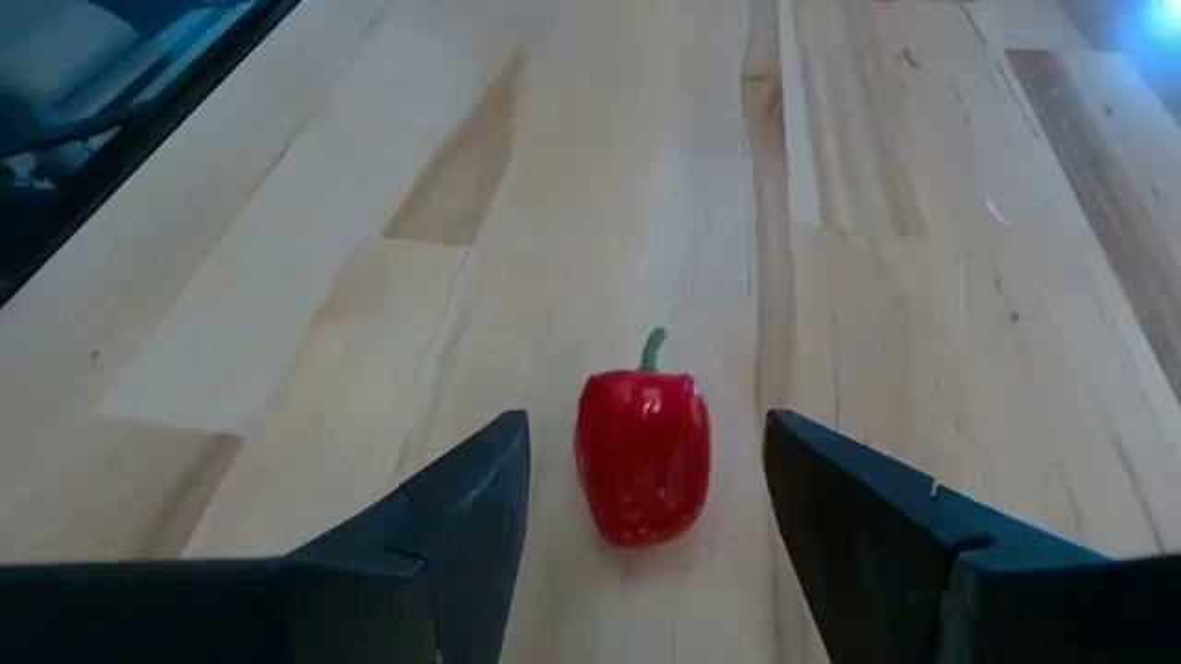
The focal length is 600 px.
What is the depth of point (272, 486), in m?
0.14
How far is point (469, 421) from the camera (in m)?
0.15
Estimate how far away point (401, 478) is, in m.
0.14
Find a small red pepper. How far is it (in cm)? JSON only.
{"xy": [644, 454], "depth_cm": 11.8}
